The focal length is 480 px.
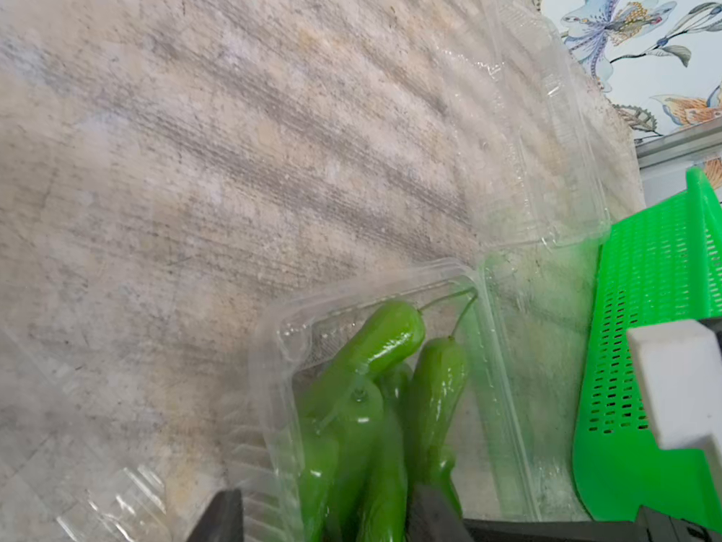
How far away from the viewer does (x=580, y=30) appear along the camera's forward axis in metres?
0.584

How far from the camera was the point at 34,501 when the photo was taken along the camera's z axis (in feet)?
0.445

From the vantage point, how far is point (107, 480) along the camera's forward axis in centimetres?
15.0

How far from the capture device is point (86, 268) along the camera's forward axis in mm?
156

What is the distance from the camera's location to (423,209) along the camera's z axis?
307 mm

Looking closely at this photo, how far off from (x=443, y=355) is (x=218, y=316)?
89 mm

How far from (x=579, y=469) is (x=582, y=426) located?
0.098 feet

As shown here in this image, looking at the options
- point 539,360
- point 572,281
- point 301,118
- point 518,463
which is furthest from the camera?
point 572,281

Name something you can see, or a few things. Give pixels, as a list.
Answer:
- empty clear container (536,120)
- open container (297,339)

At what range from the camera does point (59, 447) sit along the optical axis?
0.142 metres

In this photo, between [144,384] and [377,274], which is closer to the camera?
[144,384]

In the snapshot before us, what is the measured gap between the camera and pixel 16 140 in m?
0.146

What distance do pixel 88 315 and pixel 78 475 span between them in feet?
0.149

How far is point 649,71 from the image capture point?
64.6 cm

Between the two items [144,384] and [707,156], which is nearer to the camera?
[144,384]

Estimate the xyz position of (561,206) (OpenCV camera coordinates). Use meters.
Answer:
(0.192, -0.060, 0.482)

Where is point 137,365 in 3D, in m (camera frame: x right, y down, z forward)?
(-0.077, 0.030, 0.163)

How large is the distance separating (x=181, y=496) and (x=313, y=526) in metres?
0.048
